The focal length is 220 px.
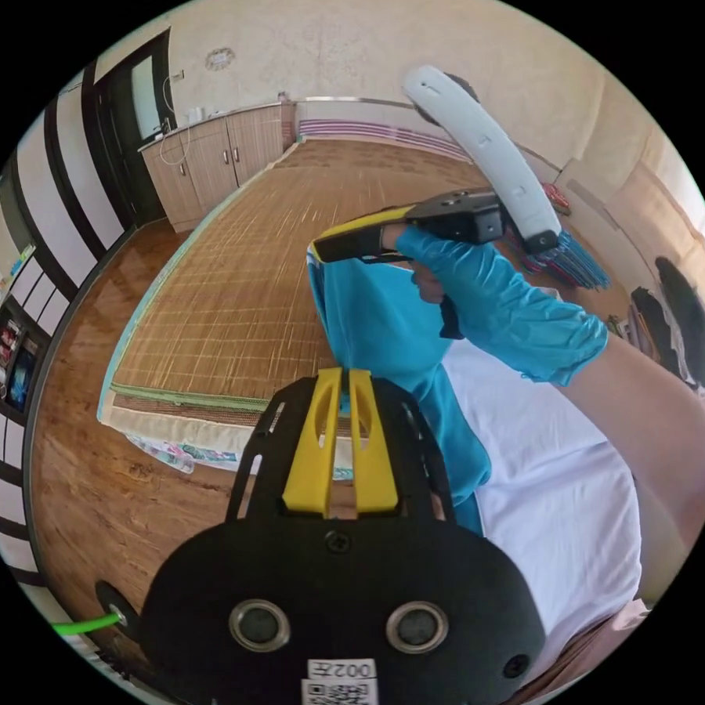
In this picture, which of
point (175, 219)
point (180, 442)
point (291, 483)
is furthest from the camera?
point (175, 219)

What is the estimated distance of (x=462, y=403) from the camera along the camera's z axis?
0.258m

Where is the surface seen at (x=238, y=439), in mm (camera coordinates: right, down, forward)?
(-135, 101, 228)

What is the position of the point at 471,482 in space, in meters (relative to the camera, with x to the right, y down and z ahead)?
(0.130, 0.139, 0.193)

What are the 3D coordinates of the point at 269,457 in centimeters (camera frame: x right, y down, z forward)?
(-3.0, 3.7, 6.9)

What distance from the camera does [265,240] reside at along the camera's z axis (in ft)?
1.408

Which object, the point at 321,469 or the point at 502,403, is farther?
the point at 502,403

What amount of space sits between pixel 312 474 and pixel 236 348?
0.879 feet

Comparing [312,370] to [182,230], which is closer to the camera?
[312,370]

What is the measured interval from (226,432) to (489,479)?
0.321 m

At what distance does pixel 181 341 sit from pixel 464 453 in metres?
0.421

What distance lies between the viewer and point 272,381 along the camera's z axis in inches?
10.30

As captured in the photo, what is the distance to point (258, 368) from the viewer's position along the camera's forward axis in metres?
0.269

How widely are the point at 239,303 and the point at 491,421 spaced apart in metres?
0.410

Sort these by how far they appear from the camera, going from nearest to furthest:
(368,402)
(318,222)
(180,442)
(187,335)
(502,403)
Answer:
(368,402), (180,442), (502,403), (187,335), (318,222)

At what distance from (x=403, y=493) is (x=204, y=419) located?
0.874 feet

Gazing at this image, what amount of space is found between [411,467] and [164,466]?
1067mm

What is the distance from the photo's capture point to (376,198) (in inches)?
23.30

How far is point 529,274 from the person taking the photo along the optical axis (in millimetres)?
466

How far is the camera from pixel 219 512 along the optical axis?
0.585 m

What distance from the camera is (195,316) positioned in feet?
1.027

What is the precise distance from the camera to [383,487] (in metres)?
0.061

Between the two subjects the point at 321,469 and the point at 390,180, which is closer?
the point at 321,469
